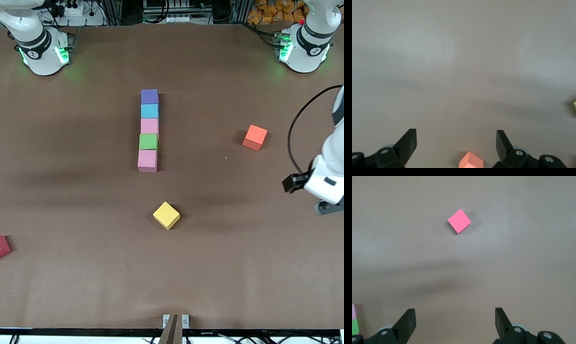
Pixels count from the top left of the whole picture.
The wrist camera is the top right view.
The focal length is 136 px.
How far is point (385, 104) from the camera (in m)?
0.478
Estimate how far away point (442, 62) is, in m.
0.439
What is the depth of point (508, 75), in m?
0.429
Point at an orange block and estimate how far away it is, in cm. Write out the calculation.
Location: (470, 161)
Endpoints: (461, 159), (482, 159)
Span in the image = 482 - 461 = 21 px
Actual span: about 7.3 cm
Distance = focal length * actual span / span in the image = 136 * 7.3 / 21 = 47.3 cm
